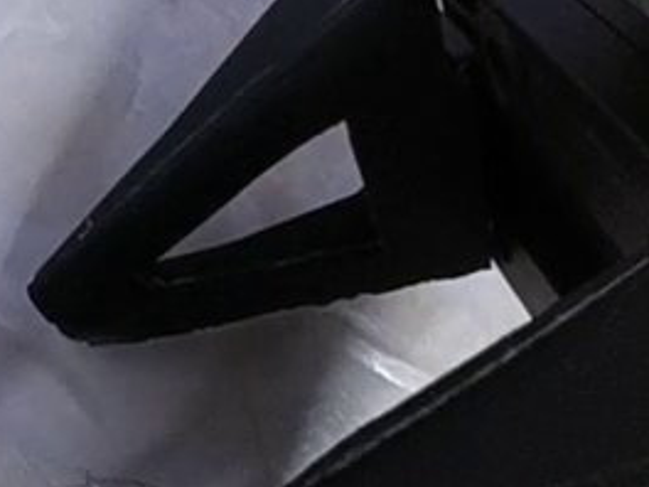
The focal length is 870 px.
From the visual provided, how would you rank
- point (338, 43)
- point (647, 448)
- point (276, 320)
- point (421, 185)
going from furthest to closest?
point (276, 320) → point (421, 185) → point (338, 43) → point (647, 448)

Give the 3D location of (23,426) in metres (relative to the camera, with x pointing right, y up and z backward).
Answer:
(-0.048, -0.029, -0.130)

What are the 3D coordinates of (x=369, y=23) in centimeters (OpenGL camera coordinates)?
(0.6, 3.0, -11.5)

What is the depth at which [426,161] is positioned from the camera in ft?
0.437

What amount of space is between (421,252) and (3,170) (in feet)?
0.237

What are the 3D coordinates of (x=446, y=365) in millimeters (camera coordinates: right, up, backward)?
(26, -26, -183)

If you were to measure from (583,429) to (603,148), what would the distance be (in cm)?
3.5

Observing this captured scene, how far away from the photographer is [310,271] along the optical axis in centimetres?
14.2

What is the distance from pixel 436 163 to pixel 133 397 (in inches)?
2.49

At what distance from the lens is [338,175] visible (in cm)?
18.1

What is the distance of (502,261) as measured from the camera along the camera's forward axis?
0.494 feet

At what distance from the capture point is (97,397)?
0.456ft

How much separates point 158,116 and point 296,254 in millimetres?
43

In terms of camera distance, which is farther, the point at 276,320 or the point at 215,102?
the point at 276,320

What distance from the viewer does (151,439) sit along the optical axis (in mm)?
142

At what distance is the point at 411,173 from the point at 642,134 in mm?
53

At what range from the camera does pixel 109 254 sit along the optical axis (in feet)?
0.407

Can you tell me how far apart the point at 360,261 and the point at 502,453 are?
7.0cm

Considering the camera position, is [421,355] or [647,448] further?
[421,355]

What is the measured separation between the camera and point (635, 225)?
0.095m

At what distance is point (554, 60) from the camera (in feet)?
0.312

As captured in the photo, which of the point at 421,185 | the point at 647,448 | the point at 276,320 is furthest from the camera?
the point at 276,320

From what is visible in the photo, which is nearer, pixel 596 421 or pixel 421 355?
pixel 596 421
